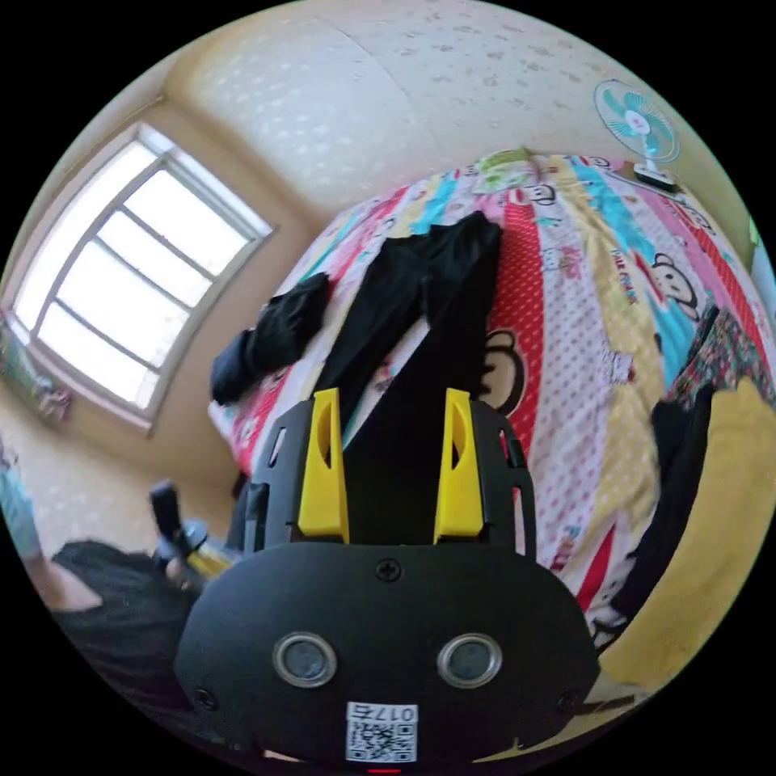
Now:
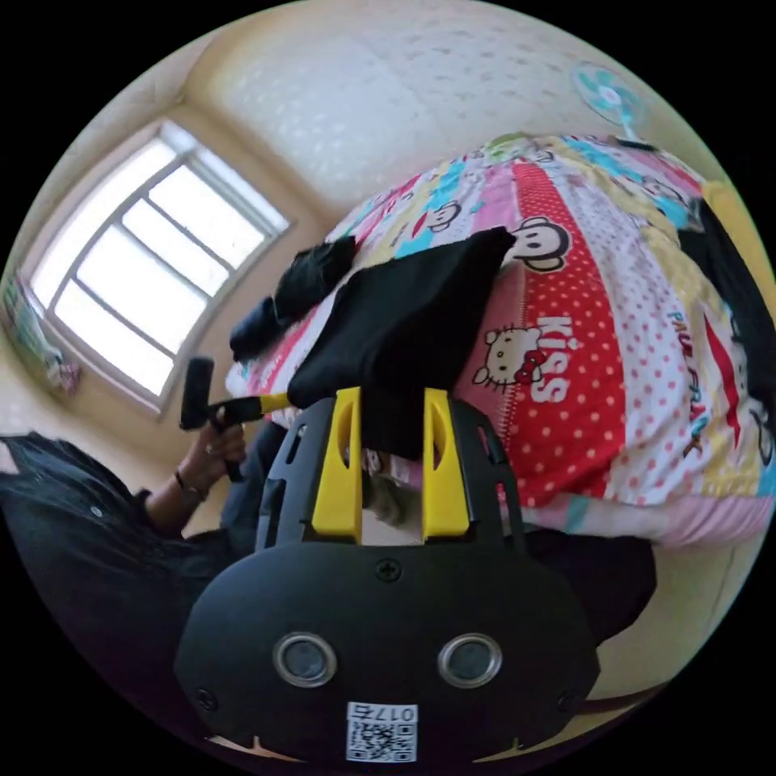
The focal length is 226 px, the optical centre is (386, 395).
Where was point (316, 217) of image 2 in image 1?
[300, 220]
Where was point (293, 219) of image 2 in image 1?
[275, 224]
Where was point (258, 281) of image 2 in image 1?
[241, 293]
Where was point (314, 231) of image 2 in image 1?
[297, 235]
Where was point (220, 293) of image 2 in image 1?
[202, 304]
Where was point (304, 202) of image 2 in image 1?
[288, 204]
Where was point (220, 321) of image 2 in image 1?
[204, 333]
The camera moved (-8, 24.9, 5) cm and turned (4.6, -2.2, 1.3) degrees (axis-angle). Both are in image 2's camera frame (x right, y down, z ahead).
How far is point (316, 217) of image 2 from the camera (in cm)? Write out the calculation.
In image 1: (300, 220)
Lens distortion: too large to triangulate
Depth ≈ 166.4 cm
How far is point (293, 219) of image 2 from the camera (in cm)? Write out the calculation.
In image 1: (275, 224)
Lens distortion: too large to triangulate
Depth ≈ 159.2 cm
